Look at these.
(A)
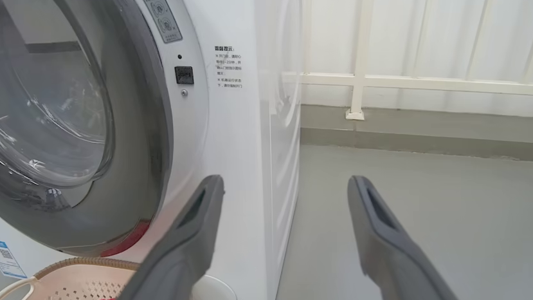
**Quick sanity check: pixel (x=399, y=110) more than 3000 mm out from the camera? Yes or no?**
No.

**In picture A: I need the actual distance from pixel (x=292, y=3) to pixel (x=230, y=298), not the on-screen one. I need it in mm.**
511 mm.

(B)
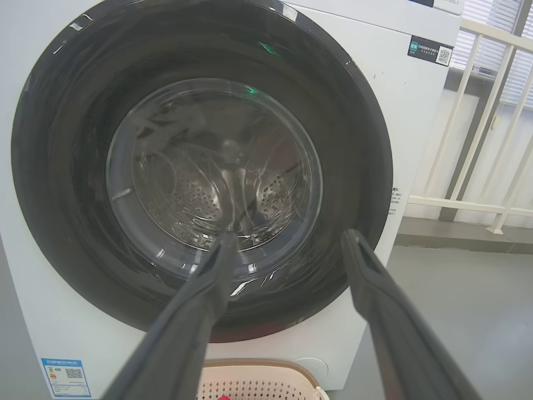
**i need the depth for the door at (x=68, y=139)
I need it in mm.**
338 mm.

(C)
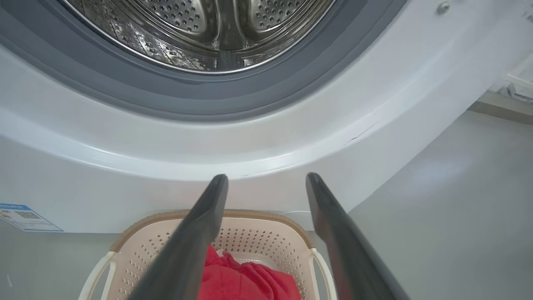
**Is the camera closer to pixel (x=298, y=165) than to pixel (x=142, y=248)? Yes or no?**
Yes.

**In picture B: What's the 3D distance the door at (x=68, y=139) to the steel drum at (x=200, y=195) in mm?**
179 mm.

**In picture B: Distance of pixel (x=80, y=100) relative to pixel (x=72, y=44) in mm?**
57 mm.

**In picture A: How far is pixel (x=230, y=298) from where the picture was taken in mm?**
545 mm.

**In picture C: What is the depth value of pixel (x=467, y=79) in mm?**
187 mm.

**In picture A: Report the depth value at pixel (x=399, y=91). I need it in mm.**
1341 mm.

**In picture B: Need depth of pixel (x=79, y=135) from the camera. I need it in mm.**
341 mm.

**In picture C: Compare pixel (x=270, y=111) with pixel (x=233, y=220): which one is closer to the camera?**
Pixel (x=270, y=111).

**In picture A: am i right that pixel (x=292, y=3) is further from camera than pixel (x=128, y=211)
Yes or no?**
Yes.

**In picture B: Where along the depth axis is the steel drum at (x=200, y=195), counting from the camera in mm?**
441 mm.

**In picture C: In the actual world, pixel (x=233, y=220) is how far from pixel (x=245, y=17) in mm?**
432 mm.

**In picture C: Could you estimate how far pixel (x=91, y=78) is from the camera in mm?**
170 mm.

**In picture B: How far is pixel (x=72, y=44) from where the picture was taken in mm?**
298 mm.

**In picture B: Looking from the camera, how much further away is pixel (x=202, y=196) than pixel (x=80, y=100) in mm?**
119 mm.

